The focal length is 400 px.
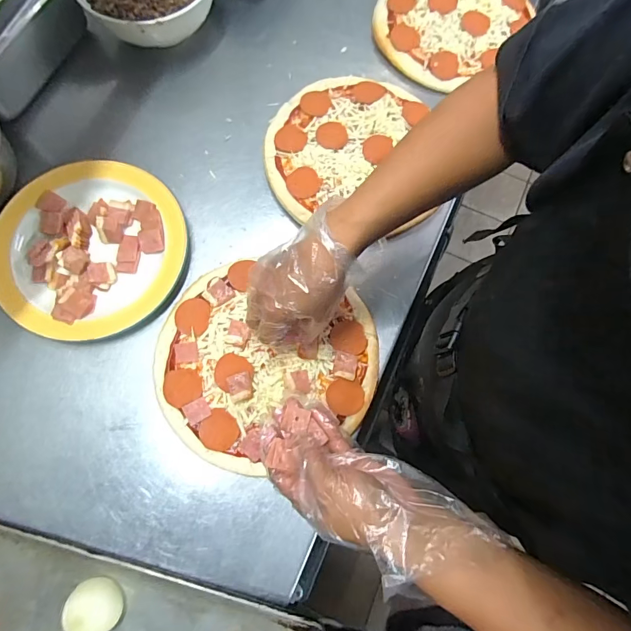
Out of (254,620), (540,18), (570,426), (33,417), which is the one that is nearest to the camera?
(570,426)

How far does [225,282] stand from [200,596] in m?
0.347

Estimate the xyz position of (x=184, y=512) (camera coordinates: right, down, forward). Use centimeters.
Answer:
(-14.9, 22.3, 45.8)

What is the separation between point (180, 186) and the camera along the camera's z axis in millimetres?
555

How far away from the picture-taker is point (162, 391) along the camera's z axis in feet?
1.540

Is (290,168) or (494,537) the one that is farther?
(290,168)

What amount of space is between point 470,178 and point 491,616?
345 millimetres

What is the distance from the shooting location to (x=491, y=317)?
29.5 cm

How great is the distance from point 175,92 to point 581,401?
0.641 m

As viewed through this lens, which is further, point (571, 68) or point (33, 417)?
point (33, 417)

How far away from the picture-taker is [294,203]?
53.2 centimetres

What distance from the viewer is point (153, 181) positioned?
0.536 meters

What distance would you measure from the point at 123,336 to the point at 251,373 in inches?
6.92

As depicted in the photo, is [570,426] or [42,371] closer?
[570,426]

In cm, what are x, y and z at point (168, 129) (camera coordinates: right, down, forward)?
(-21.4, -27.1, 57.1)

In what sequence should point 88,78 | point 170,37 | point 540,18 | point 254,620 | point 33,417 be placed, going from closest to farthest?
point 540,18 < point 254,620 < point 33,417 < point 170,37 < point 88,78

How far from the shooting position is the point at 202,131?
22.74 inches

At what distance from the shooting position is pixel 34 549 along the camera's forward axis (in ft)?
1.434

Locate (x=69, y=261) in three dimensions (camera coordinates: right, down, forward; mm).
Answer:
(-310, -69, 497)

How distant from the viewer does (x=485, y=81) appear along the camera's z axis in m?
0.334

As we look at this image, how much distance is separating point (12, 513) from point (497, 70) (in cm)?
65.8

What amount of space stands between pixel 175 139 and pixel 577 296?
1.788ft

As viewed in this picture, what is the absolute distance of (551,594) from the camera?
0.946 feet
